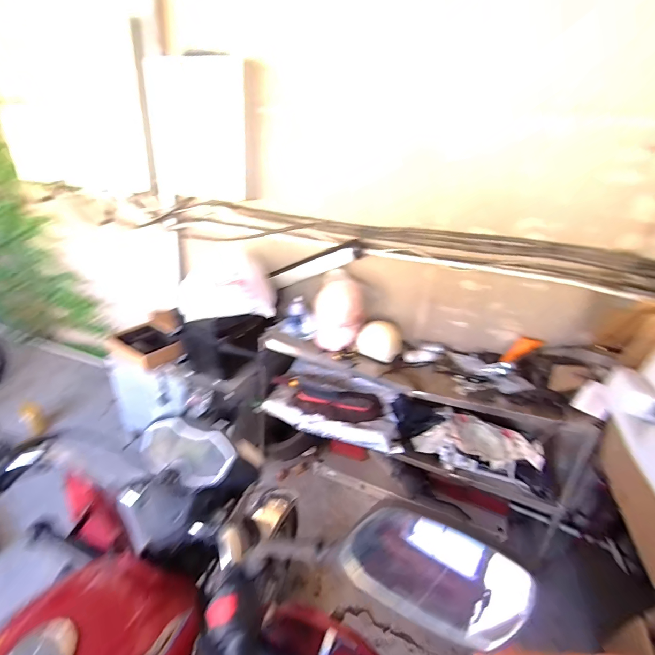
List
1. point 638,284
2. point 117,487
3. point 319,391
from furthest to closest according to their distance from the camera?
point 319,391
point 638,284
point 117,487

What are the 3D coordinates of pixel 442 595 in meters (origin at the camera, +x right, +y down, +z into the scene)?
(0.192, 0.447, 0.565)

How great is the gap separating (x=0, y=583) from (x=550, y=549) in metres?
2.440

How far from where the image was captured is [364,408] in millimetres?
1771

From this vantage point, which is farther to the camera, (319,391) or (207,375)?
(319,391)

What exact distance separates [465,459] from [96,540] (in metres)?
1.386

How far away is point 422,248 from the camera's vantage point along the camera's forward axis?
166.1 cm

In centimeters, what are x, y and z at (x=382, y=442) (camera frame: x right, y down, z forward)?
(25.7, 53.6, 157.5)

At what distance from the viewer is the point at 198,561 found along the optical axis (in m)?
0.700

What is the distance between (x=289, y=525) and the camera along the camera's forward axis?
55.88 inches

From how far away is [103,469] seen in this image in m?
0.719

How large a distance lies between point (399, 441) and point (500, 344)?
0.702 meters

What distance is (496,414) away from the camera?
1539 mm

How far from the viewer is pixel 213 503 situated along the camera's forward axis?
0.736 m

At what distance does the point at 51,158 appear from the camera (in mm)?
2136

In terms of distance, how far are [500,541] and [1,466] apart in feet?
6.021

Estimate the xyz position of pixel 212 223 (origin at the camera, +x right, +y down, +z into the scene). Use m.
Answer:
(-0.676, -0.613, 1.996)

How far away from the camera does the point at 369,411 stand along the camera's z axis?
177.7 centimetres

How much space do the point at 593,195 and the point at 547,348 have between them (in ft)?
2.169

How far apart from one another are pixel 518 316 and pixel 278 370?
1.242 meters

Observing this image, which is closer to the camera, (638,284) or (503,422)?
(638,284)

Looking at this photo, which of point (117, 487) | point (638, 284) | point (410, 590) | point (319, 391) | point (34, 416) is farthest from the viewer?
point (34, 416)

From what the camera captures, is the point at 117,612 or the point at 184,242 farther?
the point at 184,242
